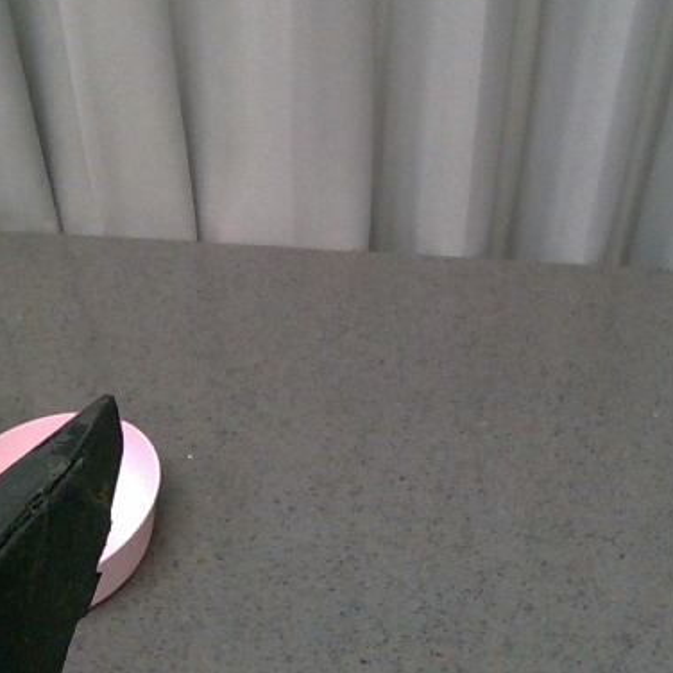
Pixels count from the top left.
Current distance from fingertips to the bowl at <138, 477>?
36.6 centimeters
